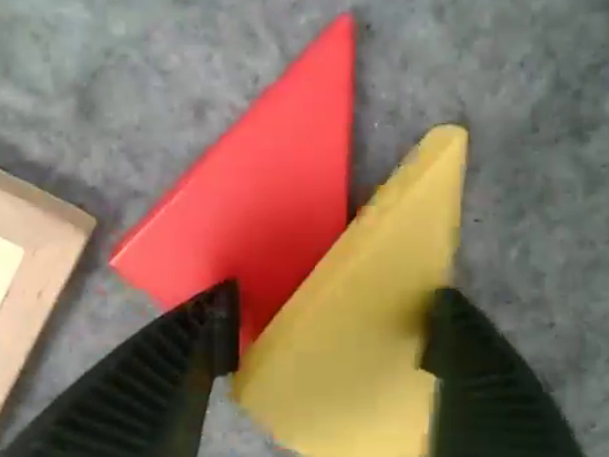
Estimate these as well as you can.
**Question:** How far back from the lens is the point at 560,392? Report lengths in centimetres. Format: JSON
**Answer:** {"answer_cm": 13.7}

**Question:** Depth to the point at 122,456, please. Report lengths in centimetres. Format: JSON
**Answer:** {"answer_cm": 8.1}

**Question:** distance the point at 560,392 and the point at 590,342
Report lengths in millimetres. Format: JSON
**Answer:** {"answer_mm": 14}

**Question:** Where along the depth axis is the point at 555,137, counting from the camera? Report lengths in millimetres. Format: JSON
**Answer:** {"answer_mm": 118}

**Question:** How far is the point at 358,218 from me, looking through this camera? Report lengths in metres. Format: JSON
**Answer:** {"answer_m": 0.114}

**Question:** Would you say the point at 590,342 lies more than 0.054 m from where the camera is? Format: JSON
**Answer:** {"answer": true}

